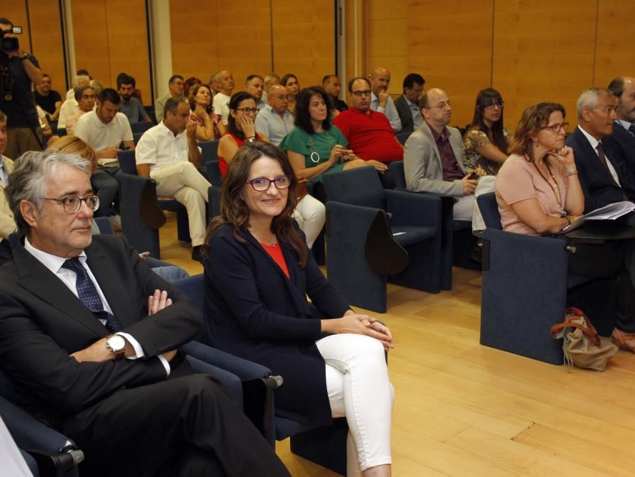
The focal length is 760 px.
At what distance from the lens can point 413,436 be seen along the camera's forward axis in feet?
10.4

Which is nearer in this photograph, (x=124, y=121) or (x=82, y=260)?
(x=82, y=260)

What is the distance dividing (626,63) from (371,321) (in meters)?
6.31

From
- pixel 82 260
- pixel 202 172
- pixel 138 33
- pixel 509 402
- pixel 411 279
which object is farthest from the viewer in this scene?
pixel 138 33

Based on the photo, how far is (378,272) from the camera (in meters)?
4.65

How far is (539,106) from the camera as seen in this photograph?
410 cm

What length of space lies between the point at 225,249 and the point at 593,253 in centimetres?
214

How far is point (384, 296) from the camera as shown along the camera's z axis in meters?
4.72

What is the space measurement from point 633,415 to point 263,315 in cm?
185

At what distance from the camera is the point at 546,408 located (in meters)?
3.43

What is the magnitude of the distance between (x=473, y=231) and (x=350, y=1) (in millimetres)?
6206

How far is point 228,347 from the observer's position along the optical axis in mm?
2644

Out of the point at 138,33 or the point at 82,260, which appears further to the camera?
the point at 138,33

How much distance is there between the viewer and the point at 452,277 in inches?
214

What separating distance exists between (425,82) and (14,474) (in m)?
8.66

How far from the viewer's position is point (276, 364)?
2535mm

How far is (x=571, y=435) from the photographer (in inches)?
125

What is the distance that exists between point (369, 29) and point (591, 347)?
283 inches

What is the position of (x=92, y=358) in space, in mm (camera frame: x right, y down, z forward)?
(-644, 343, 2158)

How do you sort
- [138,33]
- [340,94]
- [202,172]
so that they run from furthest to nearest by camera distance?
[138,33] > [340,94] > [202,172]

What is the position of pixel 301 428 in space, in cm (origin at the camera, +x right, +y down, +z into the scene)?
(-5, 63, 250)

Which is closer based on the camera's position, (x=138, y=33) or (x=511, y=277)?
(x=511, y=277)

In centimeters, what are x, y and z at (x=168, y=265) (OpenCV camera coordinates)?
(-63, 11, 317)
